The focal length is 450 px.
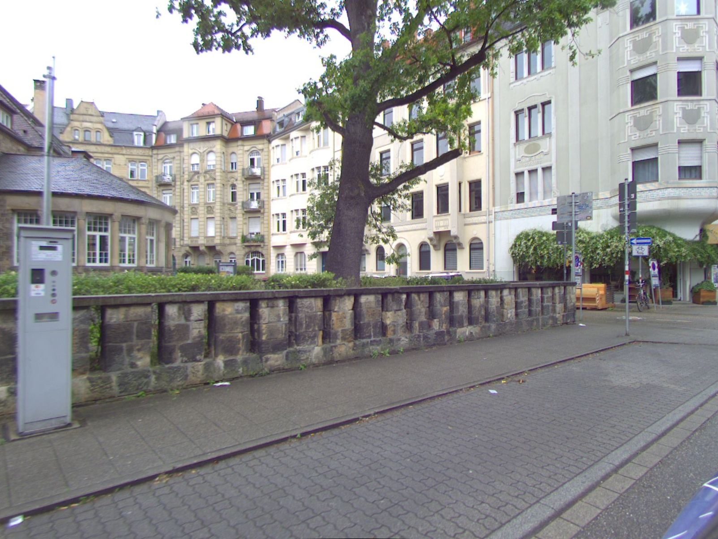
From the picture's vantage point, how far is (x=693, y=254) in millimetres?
19924

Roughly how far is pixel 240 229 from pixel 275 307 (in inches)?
1812

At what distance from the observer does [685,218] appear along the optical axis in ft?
66.6

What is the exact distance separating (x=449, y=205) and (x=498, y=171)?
12.1 feet

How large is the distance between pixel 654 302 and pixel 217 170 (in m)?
43.2

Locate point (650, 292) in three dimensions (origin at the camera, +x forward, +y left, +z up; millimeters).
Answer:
(20975, -13765, -1038)

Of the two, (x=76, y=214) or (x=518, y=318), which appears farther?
(x=76, y=214)

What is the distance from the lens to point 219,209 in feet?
163

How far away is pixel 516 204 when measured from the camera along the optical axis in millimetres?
26504

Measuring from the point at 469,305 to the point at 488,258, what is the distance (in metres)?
19.9

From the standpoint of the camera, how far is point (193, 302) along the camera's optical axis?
210 inches

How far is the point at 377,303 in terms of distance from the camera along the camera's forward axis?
7330 millimetres

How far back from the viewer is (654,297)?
20814 millimetres

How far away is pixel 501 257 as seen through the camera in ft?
89.9

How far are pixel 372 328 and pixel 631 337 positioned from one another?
19.8 feet

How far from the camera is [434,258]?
1236 inches

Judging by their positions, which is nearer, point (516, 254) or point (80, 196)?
point (80, 196)

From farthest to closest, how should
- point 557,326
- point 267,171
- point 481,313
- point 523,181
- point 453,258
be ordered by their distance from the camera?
point 267,171 > point 453,258 > point 523,181 > point 557,326 > point 481,313

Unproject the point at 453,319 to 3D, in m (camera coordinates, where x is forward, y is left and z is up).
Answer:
(8.67, -1.85, -0.93)

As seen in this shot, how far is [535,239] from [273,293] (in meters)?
21.5

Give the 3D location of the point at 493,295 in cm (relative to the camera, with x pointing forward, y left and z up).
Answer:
(954, -288, -53)

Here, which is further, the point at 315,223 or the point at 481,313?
the point at 315,223

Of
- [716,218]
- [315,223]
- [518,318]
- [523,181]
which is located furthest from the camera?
[523,181]
